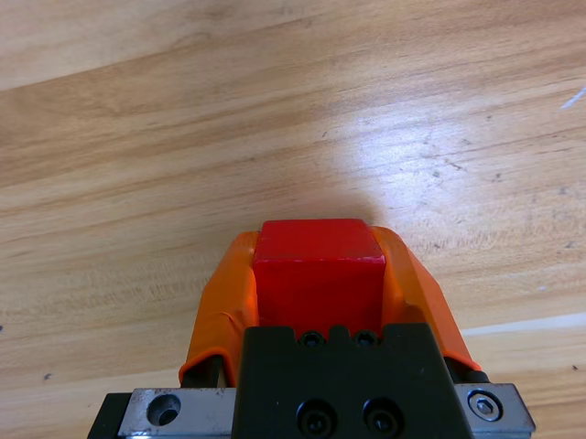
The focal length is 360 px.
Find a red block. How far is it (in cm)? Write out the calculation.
Location: (318, 269)
Edge pixels: (256, 279), (383, 275)
Size in the image = sqrt((383 - 256)**2 + (279 - 275)**2) = 127 px
True size ~ 3.8 cm
Distance = focal length * true size / size in the image = 360 * 3.8 / 127 = 10.8 cm
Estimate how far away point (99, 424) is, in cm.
7.1
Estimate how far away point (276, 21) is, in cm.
12.6
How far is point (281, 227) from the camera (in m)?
0.136
